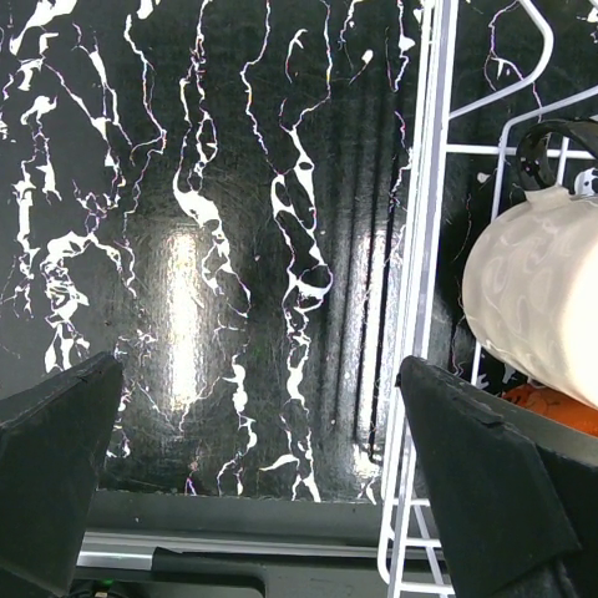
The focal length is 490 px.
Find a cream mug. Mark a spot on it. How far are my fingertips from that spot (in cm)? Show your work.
Where the fingertips would meet: at (262, 366), depth ≈ 14.9 cm
Cream mug: at (563, 277), depth ≈ 16.8 cm
Ahead = object depth − fingertip depth = 16.8 − 14.9 = 1.9 cm
Right of the fingertips ≈ 10.5 cm
Down from the fingertips ≈ -2.9 cm
Straight-line distance = √(ahead² + right² + down²) = √(1.9² + 10.5² + (-2.9)²) = 11.1 cm
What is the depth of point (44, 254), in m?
0.280
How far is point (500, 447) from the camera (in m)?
0.089
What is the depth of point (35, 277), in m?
0.282
